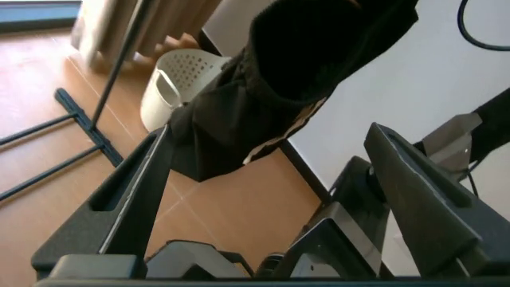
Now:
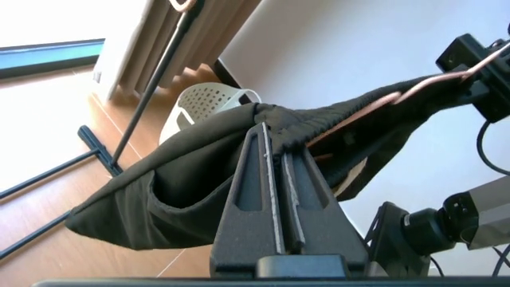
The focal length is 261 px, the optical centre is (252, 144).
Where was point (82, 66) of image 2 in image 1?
[57, 29]
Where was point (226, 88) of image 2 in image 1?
[208, 55]
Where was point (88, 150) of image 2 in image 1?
[66, 113]
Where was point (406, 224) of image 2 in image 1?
[371, 174]
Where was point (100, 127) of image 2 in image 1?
[78, 91]
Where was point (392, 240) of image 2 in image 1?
[356, 187]
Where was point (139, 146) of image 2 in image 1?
[120, 112]
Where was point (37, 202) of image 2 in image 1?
[13, 162]
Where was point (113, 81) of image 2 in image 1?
[91, 45]
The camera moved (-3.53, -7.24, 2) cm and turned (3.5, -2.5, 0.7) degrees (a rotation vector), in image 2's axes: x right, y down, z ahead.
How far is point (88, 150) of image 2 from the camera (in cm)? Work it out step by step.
Match in image 1: (66, 113)
Lens distortion: small
With the camera's turn undone = (66, 113) rotated by (-3.5, 2.5, -0.7) degrees = (83, 132)
Disparity in y = 132 - 150 = -18 px
Pixels from centre = 132 - 144 = -12 px
Depth = (focal length * move down - pixels from centre * move ahead) / disparity = (261 * (-7.24) - (-12) * 2) / (-18) = (-1889.64 - (-24)) / (-18) = -1865.64 / (-18) = 103.6 cm
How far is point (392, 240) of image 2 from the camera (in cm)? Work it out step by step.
Match in image 1: (356, 187)
Lens distortion: small
With the camera's turn undone = (356, 187) rotated by (-3.5, 2.5, -0.7) degrees = (371, 203)
Disparity in y = 203 - 240 = -37 px
Pixels from centre = 203 - 144 = 59 px
Depth = (focal length * move down - pixels from centre * move ahead) / disparity = (261 * (-7.24) - 59 * 2) / (-37) = (-1889.64 - 118) / (-37) = -2007.64 / (-37) = 54.3 cm
